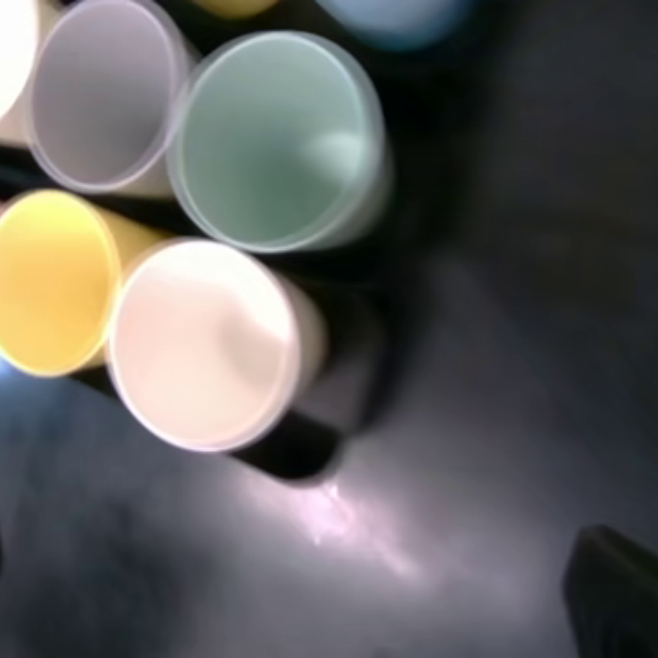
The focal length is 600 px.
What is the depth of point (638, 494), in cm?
24.6
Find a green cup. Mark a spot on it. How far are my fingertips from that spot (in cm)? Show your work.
Where the fingertips would meet: pixel (284, 519), depth: about 9.9 cm
Green cup: pixel (276, 136), depth: about 23.0 cm
Ahead = object depth - fingertip depth = 23.0 - 9.9 = 13.1 cm
Right of the fingertips: about -0.3 cm
Down from the fingertips: about -10.7 cm
Distance = sqrt(ahead^2 + right^2 + down^2) = sqrt(13.1^2 + (-0.3)^2 + (-10.7)^2) = 16.9 cm
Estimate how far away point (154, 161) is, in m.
0.218
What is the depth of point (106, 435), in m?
0.341
